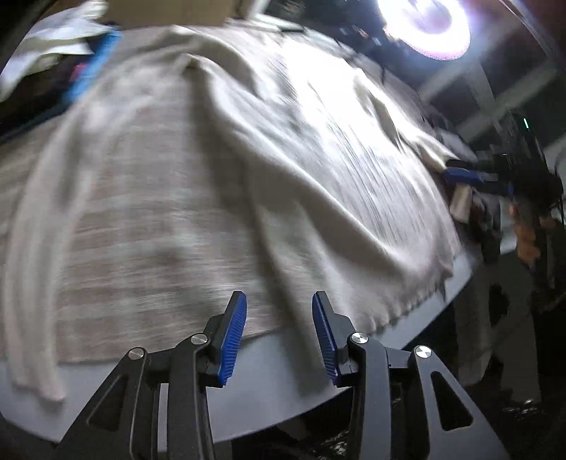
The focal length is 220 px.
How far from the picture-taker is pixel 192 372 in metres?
0.06

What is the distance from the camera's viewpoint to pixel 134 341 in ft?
0.35

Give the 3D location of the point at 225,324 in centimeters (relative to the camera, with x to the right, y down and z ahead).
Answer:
(-2.4, 3.7, 8.7)

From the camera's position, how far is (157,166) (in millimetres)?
151

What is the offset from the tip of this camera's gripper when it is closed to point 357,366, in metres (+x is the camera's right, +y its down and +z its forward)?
(0.027, 0.011, -0.066)

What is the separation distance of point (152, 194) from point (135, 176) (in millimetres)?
25

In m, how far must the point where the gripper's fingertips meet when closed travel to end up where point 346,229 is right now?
0.10

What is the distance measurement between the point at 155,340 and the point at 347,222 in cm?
18.1

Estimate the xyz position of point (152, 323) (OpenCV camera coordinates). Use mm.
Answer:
(-83, 54, 115)

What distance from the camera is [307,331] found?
0.15 metres

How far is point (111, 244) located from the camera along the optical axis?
0.391 ft

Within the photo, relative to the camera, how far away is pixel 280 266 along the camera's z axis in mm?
164

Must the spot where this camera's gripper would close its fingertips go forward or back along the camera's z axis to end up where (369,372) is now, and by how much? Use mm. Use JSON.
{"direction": "back", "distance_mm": 75}

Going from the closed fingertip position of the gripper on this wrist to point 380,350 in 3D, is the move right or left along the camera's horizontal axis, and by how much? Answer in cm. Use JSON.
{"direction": "right", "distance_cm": 3.6}

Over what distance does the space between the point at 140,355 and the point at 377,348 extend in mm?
88

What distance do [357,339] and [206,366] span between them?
0.186 feet

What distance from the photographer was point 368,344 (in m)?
0.07

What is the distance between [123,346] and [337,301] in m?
0.17

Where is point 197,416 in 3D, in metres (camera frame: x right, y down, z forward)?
(-0.022, 0.047, 0.040)

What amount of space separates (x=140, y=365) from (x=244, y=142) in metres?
0.18

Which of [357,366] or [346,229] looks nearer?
[357,366]

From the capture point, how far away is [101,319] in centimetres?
9.9

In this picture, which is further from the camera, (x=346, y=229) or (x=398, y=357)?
(x=346, y=229)

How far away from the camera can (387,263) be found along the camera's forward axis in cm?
20.6

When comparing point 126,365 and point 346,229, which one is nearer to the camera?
point 126,365
